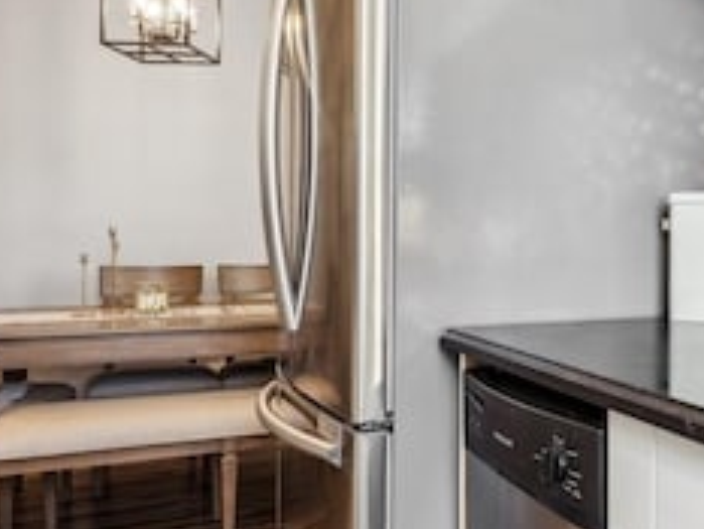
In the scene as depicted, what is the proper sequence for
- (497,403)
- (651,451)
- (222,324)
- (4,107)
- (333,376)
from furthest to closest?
1. (4,107)
2. (222,324)
3. (333,376)
4. (497,403)
5. (651,451)

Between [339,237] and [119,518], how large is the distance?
2412mm

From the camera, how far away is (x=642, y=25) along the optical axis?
157 centimetres

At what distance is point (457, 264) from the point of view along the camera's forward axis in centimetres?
147

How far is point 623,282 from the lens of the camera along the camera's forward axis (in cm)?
157

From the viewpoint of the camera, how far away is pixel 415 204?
1436 millimetres

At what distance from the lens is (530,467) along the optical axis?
117 cm

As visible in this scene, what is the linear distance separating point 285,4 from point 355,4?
1.01ft

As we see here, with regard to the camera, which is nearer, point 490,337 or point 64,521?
point 490,337

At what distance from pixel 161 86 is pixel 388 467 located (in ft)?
13.5

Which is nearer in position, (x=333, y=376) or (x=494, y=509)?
(x=494, y=509)

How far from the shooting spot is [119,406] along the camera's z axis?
3.13m

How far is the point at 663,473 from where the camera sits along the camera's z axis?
2.82 ft

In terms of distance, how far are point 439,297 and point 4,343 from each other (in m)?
2.08

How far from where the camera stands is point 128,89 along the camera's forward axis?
5158 millimetres

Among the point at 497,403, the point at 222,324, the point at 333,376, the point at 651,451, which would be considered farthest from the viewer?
the point at 222,324

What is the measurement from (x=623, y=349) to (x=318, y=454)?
63cm

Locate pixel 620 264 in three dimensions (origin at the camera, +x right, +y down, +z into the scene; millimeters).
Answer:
(525, 1, 1571)

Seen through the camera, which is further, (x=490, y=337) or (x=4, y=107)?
(x=4, y=107)

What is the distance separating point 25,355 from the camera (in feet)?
10.3

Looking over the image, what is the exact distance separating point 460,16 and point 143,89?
397cm

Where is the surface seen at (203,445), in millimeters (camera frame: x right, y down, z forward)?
(-440, 589, 3028)

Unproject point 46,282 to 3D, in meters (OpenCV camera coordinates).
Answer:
(-1.52, 0.08, 5.09)
